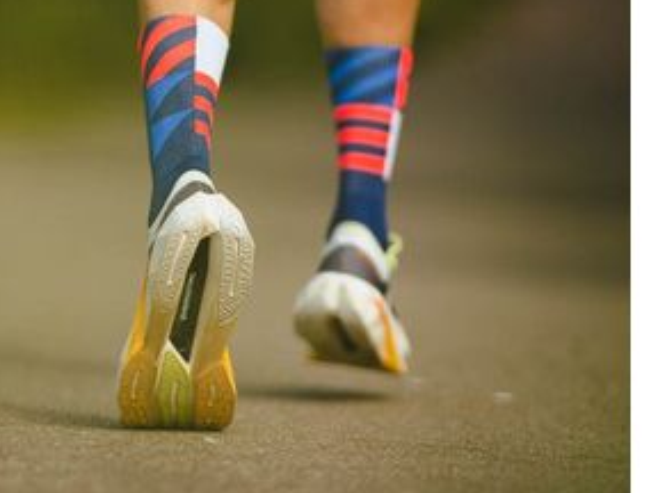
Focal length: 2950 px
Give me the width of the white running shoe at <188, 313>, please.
Roughly 0.3 ft.
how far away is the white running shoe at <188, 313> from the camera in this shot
Roughly 8.2 ft.
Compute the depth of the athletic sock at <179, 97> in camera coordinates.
Roughly 8.5 ft.
